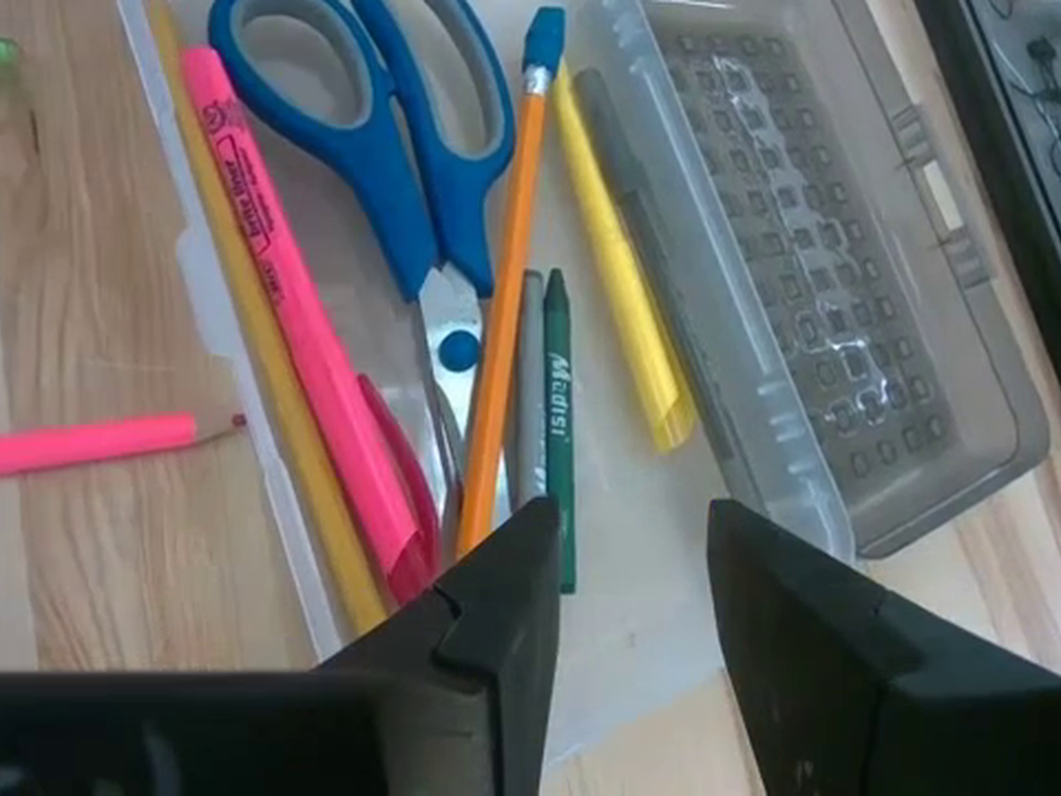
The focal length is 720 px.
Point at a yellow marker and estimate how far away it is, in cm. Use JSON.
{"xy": [662, 388], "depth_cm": 20.4}
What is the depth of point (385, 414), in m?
0.17
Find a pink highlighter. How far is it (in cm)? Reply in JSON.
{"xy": [348, 423], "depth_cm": 16.2}
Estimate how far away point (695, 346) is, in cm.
21.1
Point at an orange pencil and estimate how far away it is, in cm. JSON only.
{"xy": [524, 180], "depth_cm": 19.8}
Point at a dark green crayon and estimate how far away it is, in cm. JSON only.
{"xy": [558, 306], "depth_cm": 20.0}
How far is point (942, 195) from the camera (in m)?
0.28
